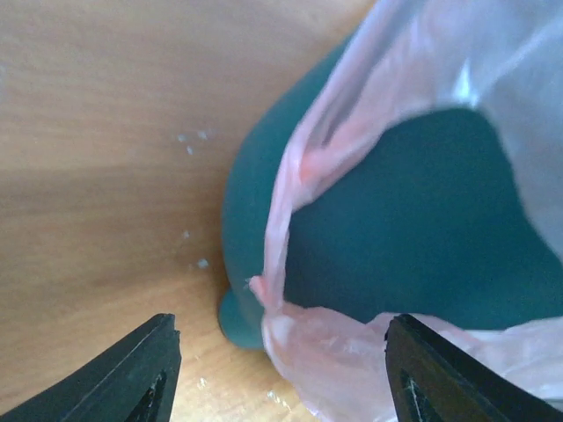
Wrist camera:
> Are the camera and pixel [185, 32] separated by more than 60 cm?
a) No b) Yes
a) No
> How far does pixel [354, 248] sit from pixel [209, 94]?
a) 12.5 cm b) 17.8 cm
b) 17.8 cm
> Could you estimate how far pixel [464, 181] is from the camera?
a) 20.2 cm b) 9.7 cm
b) 9.7 cm
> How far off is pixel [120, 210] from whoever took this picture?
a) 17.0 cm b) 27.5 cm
a) 17.0 cm
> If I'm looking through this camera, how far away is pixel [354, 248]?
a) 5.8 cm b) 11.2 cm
b) 11.2 cm
